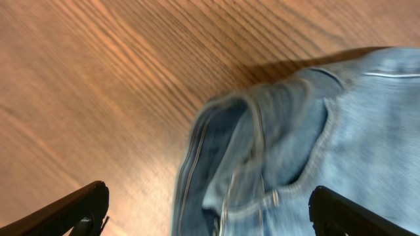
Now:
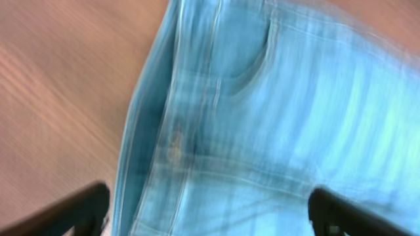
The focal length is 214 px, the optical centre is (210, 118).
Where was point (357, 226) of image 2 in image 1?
on the gripper
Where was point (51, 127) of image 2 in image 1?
out of view
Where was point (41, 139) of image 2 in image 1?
out of view
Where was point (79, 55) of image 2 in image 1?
out of view
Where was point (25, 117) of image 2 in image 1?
out of view
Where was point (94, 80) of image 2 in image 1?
out of view
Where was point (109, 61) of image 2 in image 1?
out of view
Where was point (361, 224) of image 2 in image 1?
on the gripper
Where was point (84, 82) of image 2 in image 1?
out of view
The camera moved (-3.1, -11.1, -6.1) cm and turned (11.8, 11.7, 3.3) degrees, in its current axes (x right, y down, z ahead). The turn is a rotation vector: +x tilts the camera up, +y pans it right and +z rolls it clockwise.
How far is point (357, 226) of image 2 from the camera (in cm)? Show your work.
Match in image 1: it moves with the camera, so can't triangulate
Estimated depth: about 6.5 cm
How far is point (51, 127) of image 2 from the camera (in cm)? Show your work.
Match in image 1: out of view, so can't triangulate
Estimated depth: about 26.0 cm
